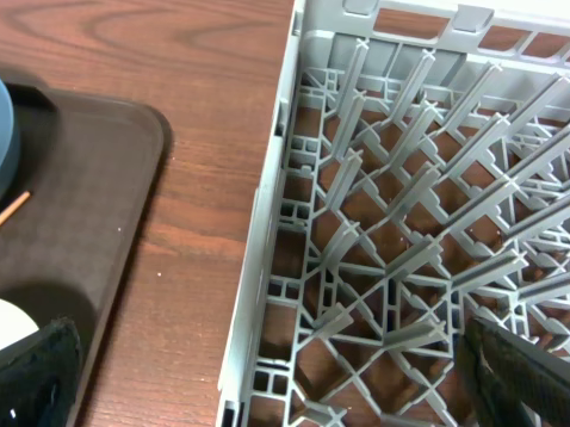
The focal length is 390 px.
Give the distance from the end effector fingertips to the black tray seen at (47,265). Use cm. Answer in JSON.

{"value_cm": 27.8}

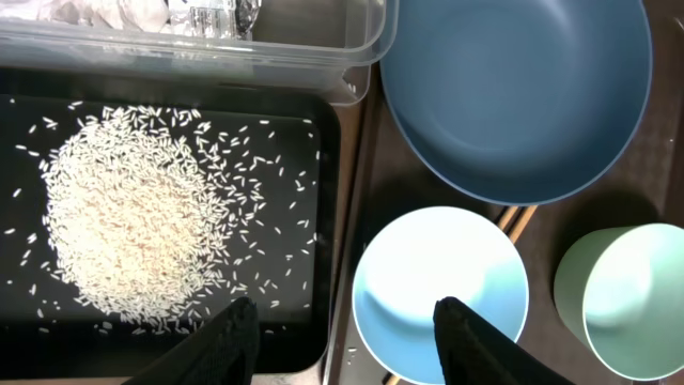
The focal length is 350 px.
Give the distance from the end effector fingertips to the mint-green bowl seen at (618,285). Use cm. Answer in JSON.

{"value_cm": 32.6}

